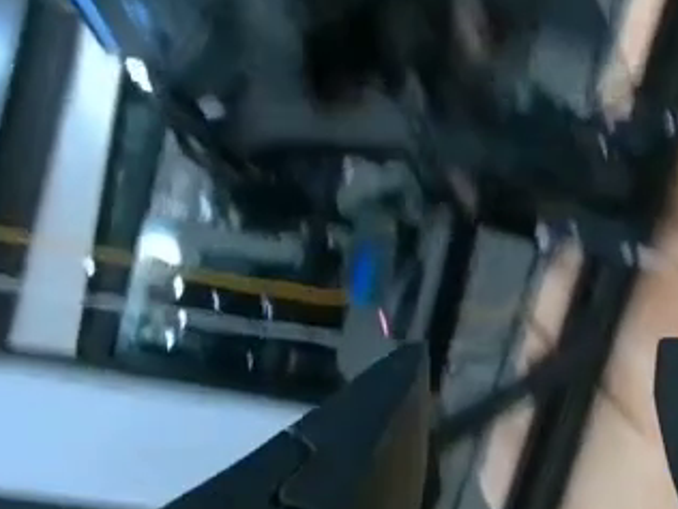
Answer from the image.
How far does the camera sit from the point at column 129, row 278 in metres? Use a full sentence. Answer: From where the picture was taken, the point at column 129, row 278 is about 3.63 meters away.
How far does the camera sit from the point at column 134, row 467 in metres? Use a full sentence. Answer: From where the picture was taken, the point at column 134, row 467 is about 3.59 meters away.
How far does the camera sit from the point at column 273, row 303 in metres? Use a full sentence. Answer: From where the picture was taken, the point at column 273, row 303 is about 3.65 meters away.
